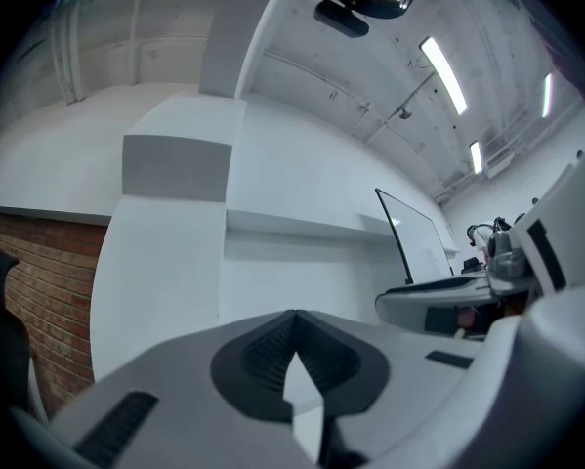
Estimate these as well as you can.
The surface at x=421, y=200 sits 218.7cm from the camera.
The depth at the surface at x=390, y=217 is 74.7cm.
From the lens, the surface at x=387, y=277 is about 98.2cm away.
The surface at x=352, y=276 has a depth from the camera of 83.7cm.
